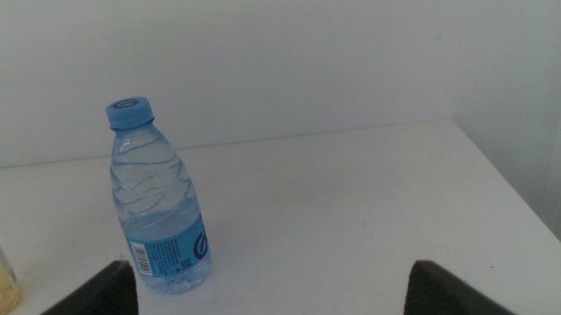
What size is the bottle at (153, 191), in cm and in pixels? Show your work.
Actual size ≈ 16.6 cm
Edges: (127, 99), (181, 291)
Apparent size = √((181 - 127)² + (291 - 99)²) = 199 px
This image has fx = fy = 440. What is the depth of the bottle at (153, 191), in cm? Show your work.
Distance = focal length × actual size / apparent size = 440 × 16.6 / 199 = 36.7 cm
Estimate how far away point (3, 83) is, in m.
0.628
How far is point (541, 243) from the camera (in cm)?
38.3
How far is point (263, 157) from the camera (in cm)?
59.8
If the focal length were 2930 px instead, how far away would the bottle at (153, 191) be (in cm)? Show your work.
Distance = focal length × actual size / apparent size = 2930 × 16.6 / 199 = 244.4 cm
